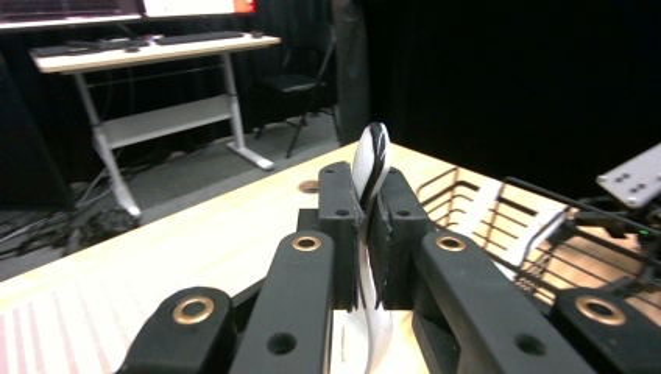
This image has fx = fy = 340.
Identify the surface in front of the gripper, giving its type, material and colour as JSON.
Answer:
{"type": "table", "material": "wood or wood-look", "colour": "light tan"}
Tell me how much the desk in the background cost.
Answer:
I can't tell the desk's price from the photo.
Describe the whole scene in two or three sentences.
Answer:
A black two-fingered gripper holds a shiny, pale utensil upright over a light wooden table. A black wire rack sits on the table to the right, and striped material lies at the lower left. In the background are a desk with monitors and keyboards, a dark folding chair and black curtains.
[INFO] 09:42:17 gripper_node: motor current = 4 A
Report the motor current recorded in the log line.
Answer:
4 A
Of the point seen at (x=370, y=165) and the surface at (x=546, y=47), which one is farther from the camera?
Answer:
the surface at (x=546, y=47)
